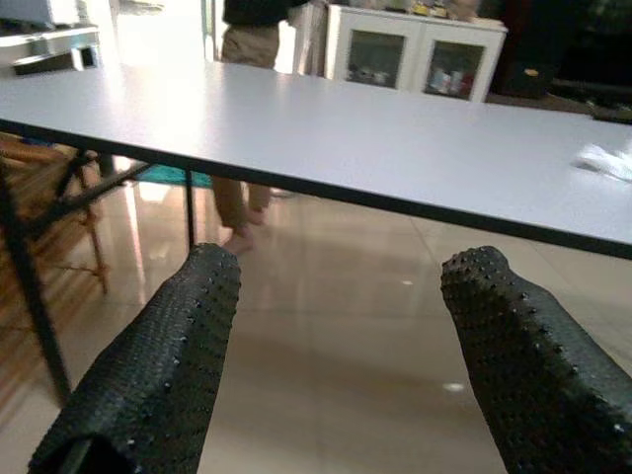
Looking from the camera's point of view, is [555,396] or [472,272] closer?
[555,396]

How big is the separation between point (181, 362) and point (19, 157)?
1.065 meters

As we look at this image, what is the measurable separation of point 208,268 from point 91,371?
0.032 meters

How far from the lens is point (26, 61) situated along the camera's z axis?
1.118 metres

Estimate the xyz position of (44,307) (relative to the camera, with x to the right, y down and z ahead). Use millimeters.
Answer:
(-489, 135, 726)

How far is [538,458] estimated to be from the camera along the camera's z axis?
0.213 ft

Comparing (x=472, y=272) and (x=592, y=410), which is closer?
(x=592, y=410)

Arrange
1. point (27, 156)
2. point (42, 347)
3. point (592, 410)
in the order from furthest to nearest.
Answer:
1. point (27, 156)
2. point (42, 347)
3. point (592, 410)

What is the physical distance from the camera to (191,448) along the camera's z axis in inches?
2.66

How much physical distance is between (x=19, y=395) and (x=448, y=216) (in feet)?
3.141

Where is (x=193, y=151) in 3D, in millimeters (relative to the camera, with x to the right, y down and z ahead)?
(-139, -92, 458)

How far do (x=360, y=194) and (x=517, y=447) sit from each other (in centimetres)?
35.7

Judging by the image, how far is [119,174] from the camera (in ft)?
2.682

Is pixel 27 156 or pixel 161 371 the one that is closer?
pixel 161 371

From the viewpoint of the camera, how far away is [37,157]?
35.21 inches

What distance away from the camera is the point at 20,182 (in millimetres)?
848

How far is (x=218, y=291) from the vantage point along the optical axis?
0.279 feet

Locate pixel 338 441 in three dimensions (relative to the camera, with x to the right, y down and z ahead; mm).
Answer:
(48, 441, 846)

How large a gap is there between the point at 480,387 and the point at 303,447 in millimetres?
852

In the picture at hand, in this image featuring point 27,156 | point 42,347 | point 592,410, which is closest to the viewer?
point 592,410

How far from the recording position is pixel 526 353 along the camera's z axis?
0.223ft

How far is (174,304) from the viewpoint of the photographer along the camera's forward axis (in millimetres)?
70

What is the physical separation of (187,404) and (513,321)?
0.191 ft
